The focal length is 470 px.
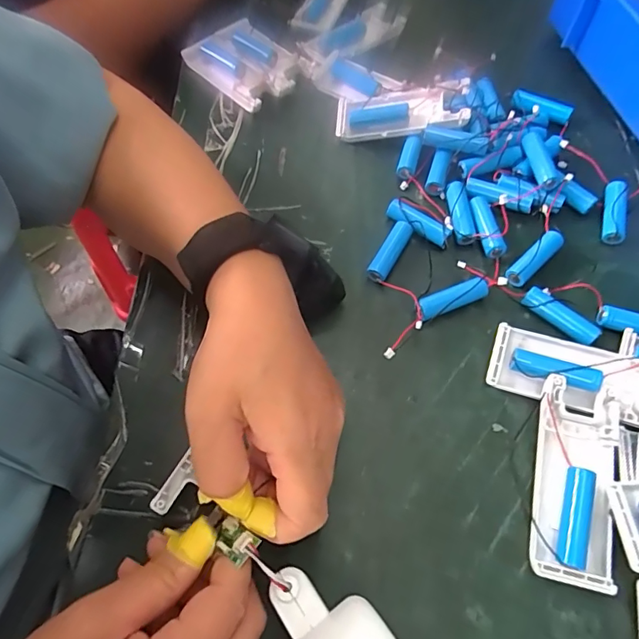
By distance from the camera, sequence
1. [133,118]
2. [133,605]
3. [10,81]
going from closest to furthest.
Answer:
[133,605] < [10,81] < [133,118]

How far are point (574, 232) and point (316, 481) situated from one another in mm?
268

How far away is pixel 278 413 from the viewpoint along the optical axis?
0.676ft

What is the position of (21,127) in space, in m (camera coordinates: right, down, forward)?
(-0.155, -0.100, 0.244)

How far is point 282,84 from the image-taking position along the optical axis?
16.21 inches

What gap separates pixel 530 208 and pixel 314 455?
0.827 ft

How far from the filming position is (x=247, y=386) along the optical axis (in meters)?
0.207

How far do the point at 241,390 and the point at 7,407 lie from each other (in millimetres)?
136

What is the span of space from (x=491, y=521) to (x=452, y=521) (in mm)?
21

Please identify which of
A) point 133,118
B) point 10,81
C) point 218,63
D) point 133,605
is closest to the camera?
point 133,605

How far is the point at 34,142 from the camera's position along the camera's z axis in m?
0.251

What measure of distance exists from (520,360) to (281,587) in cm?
18.2

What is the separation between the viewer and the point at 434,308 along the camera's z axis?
1.005ft

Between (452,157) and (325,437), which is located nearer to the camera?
(325,437)

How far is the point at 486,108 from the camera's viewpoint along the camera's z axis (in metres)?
0.387

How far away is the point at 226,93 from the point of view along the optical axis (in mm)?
412

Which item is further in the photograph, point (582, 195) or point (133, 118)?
point (582, 195)

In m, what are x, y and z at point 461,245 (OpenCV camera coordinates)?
(0.103, -0.053, 0.338)

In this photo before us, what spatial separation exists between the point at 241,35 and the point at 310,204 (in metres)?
0.201

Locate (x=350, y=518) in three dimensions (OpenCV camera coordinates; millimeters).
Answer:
(17, 109, 257)

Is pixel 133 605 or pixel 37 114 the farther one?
pixel 37 114

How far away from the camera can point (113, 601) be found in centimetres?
19.3

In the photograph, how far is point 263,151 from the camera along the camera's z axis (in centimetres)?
38.7
